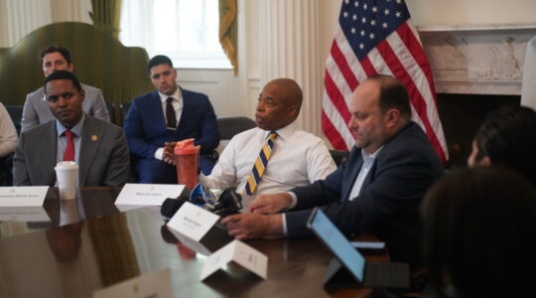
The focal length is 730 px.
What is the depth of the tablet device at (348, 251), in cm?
174.6
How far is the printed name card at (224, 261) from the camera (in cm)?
181.3
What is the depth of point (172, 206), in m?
2.441
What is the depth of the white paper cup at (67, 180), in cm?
281.2
